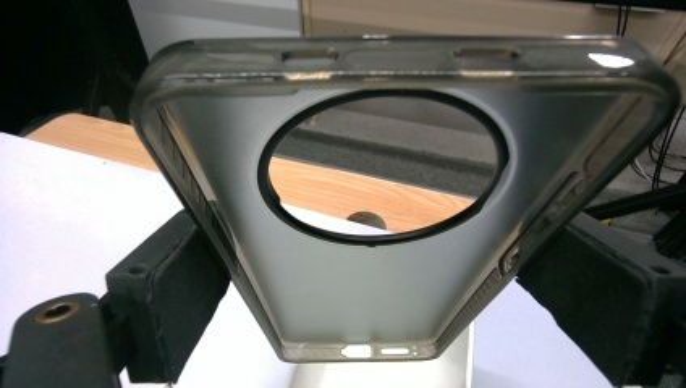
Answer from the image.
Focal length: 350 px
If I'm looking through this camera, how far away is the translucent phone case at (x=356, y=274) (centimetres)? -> about 9.1 cm
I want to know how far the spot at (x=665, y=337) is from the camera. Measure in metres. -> about 0.061 m
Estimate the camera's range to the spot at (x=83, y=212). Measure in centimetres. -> about 40.6 cm
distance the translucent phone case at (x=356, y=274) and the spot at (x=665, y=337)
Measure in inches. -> about 2.4 in
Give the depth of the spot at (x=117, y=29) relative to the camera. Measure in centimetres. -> about 130.3 cm
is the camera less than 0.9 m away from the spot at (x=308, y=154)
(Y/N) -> N
